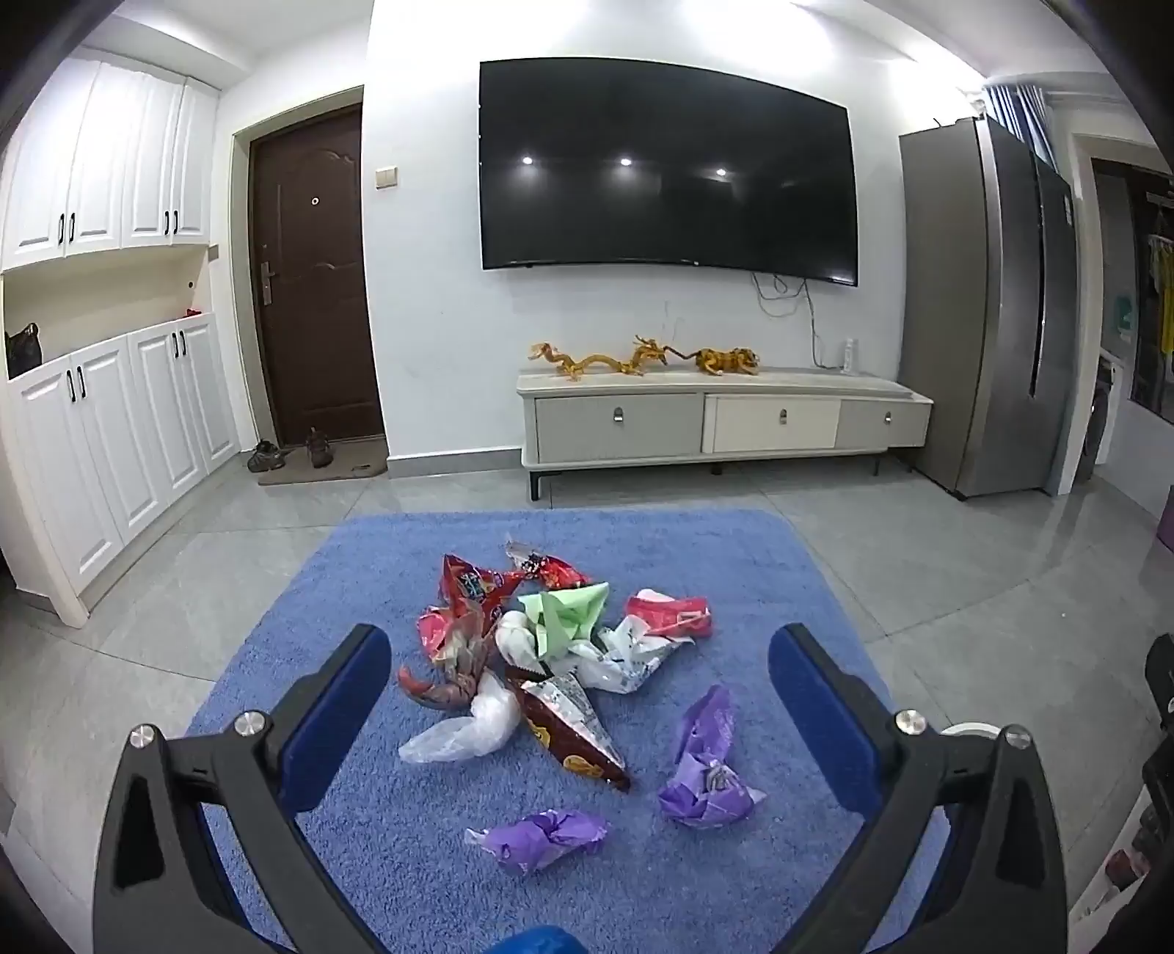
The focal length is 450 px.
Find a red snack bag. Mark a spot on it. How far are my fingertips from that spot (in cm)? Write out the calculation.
Where the fingertips would meet: at (579, 611), depth ≈ 13.1 cm
Red snack bag: at (670, 617), depth ≈ 34.8 cm
Ahead = object depth - fingertip depth = 34.8 - 13.1 = 21.7 cm
Right of the fingertips ≈ 7.3 cm
Down from the fingertips ≈ 6.5 cm
Total distance = sqrt(ahead^2 + right^2 + down^2) = sqrt(21.7^2 + 7.3^2 + 6.5^2) = 23.8 cm
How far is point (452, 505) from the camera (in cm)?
160.9
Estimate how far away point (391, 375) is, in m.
1.654
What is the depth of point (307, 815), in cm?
20.0
